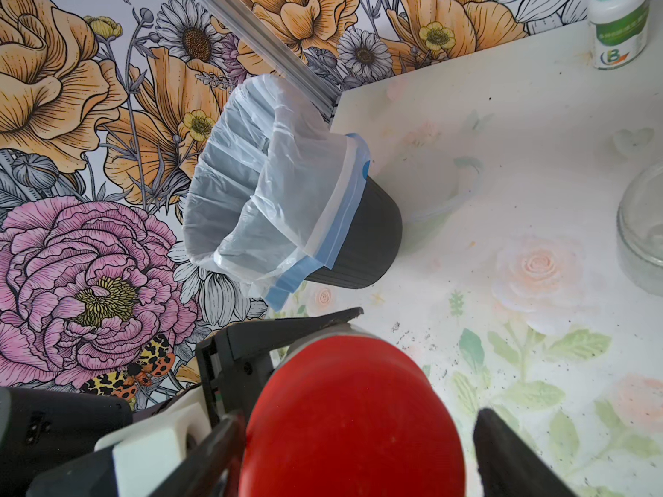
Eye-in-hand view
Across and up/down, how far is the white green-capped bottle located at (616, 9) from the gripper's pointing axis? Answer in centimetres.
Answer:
You'd move 25.6 centimetres to the right and 16.9 centimetres up.
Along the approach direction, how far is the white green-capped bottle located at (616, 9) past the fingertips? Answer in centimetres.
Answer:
30.4 centimetres along the approach axis.
